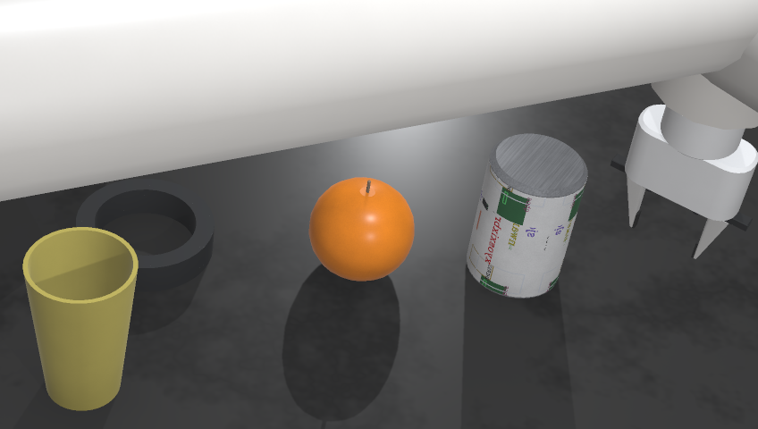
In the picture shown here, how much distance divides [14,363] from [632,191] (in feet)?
1.440

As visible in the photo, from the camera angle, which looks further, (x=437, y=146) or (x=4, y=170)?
(x=437, y=146)

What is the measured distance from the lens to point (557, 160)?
39.23 inches

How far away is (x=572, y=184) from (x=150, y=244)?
32.5cm

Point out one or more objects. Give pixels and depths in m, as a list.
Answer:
- cup (81, 327): 0.838 m

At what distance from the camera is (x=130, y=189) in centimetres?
104.2

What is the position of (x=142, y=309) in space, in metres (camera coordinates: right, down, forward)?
(-0.172, 0.069, 0.979)

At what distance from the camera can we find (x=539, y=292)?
1.036m

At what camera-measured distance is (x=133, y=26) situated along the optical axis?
0.439 metres

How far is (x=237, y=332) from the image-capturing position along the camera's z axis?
974 millimetres

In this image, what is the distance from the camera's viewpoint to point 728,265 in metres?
1.101

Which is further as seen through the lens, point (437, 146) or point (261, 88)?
point (437, 146)

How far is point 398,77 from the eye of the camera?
1.731 feet

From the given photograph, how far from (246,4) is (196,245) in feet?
1.795

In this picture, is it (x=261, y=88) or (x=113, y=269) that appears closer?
(x=261, y=88)

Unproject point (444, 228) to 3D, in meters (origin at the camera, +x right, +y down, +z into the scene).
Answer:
(0.053, 0.011, 1.092)

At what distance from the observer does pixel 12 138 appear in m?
0.414

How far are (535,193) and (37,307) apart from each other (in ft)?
1.178
